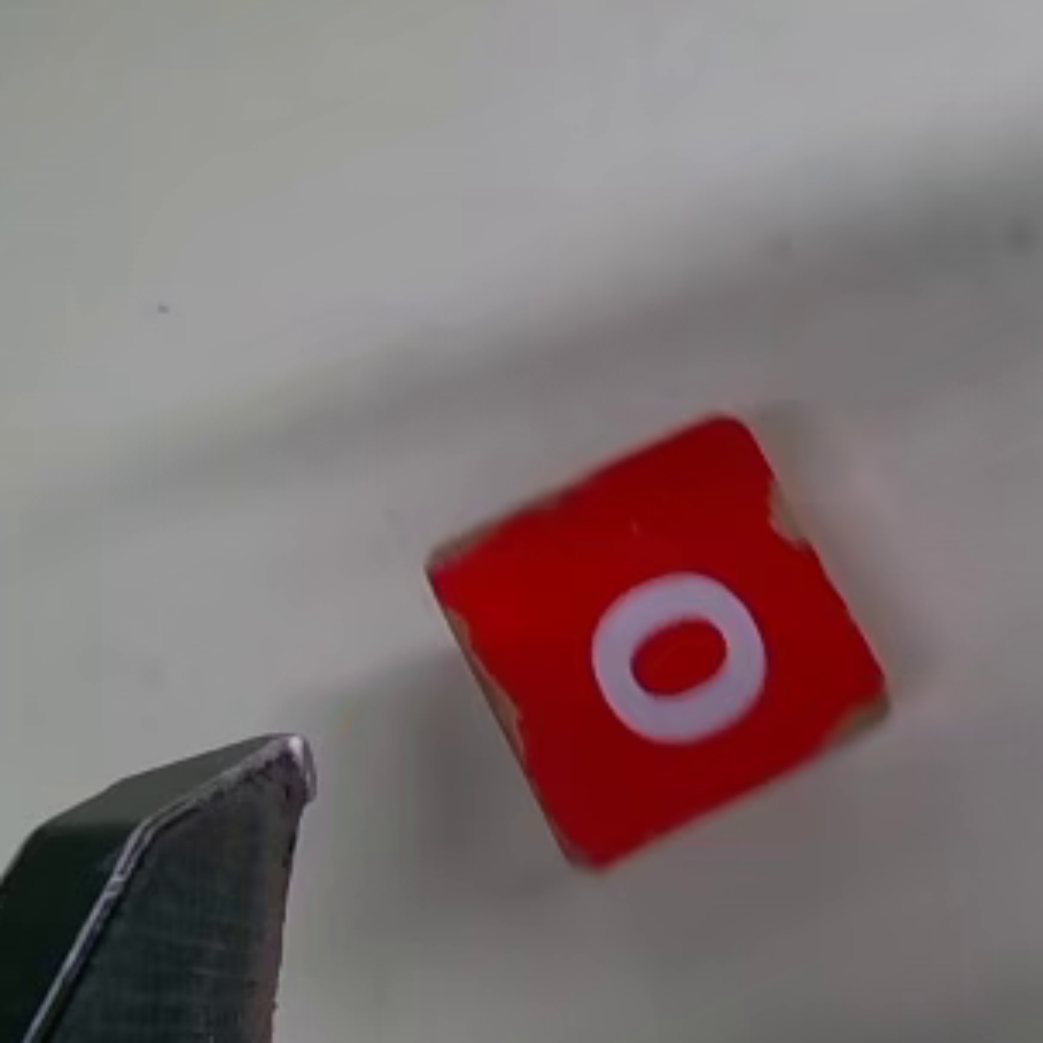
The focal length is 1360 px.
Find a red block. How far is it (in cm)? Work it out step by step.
Location: (662, 641)
Edges: (581, 481), (741, 794)
Size in pixels = sqrt((741 - 581)^2 + (794 - 481)^2) = 352 px
Physical size ≈ 3.3 cm
Depth = focal length * physical size / size in pixels = 1360 * 3.3 / 352 = 12.8 cm
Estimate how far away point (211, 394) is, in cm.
13.2
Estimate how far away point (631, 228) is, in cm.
13.8
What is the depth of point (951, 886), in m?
0.121
